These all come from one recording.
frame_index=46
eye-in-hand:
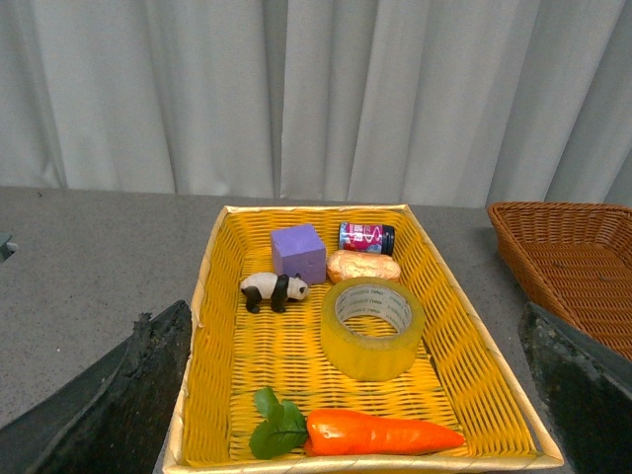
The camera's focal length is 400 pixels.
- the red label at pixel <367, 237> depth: 21.7 inches
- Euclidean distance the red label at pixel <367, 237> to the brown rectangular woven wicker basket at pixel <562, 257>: 12.4 inches
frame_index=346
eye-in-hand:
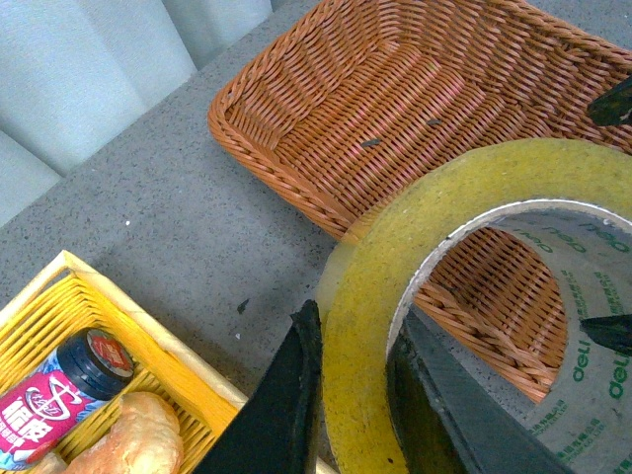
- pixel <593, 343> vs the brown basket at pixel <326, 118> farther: the brown basket at pixel <326, 118>
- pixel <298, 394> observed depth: 2.6 inches
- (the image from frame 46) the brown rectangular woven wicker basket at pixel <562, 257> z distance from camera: 23.7 inches
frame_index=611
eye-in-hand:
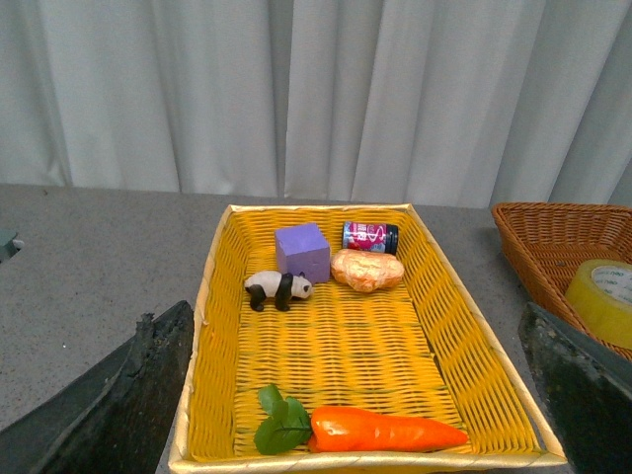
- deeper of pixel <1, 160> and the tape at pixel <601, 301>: pixel <1, 160>
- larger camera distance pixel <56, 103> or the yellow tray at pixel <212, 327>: pixel <56, 103>
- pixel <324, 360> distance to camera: 16.6 inches
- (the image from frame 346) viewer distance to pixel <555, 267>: 5.3 inches
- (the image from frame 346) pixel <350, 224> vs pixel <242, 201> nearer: pixel <350, 224>
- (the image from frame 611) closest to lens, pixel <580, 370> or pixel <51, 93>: pixel <580, 370>
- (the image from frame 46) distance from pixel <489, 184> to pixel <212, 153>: 20.2 inches
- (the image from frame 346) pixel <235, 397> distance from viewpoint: 8.2 inches
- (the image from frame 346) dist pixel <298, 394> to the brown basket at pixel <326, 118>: 12.1 inches
